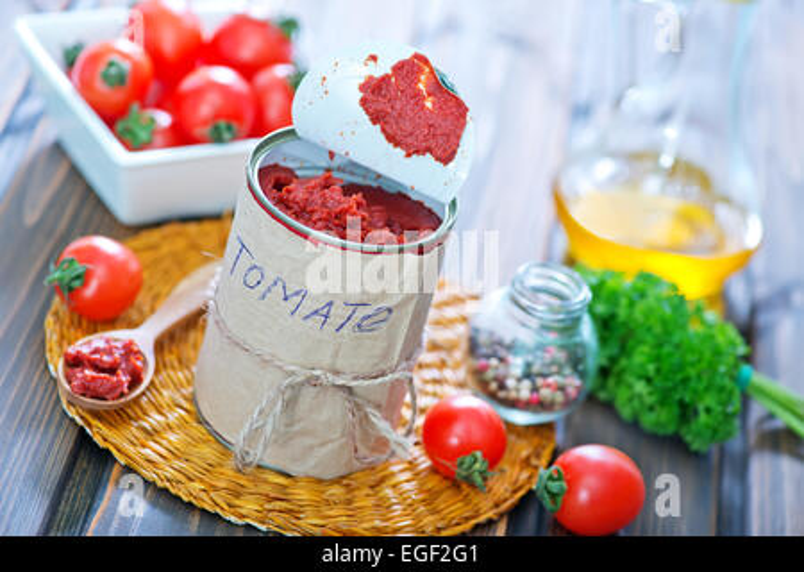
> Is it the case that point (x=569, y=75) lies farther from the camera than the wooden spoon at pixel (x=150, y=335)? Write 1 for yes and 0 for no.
1
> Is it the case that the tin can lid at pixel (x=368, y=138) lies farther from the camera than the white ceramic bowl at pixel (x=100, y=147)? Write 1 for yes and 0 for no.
0
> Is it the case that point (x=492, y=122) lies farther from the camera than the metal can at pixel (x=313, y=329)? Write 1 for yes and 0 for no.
1
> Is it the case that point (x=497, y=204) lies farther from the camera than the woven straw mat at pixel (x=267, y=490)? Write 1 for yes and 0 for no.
1
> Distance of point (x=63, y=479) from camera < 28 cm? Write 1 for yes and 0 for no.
0
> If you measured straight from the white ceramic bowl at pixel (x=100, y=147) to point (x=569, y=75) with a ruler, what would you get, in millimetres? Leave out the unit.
325
